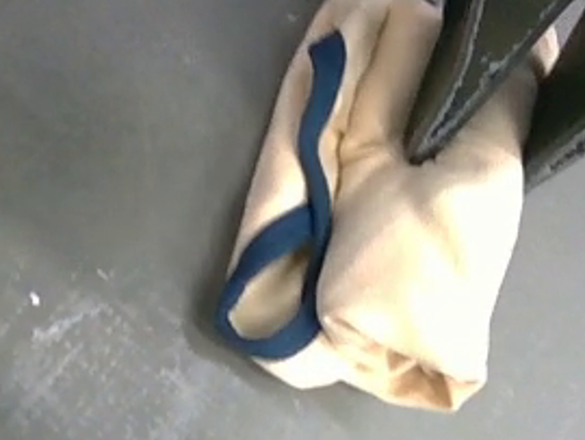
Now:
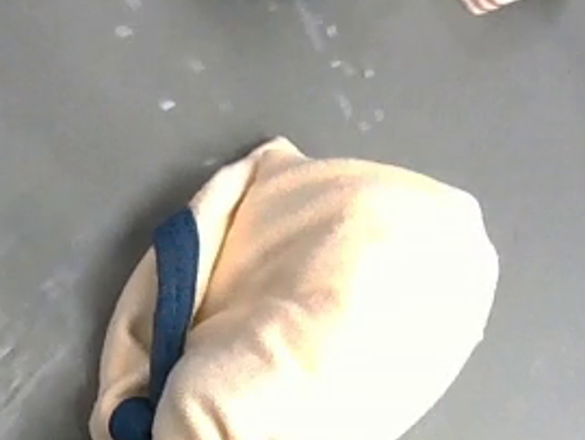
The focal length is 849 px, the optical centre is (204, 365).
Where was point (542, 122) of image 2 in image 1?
out of view
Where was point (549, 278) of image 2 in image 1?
out of view
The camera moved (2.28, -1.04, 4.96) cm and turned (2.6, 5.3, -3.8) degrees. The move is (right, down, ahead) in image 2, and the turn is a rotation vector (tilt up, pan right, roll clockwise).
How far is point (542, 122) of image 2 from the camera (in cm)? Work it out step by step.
Match in image 1: out of view, so can't triangulate
Estimated depth ~ 25.2 cm
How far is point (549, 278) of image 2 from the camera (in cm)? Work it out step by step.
Match in image 1: out of view, so can't triangulate
Estimated depth ~ 24.9 cm
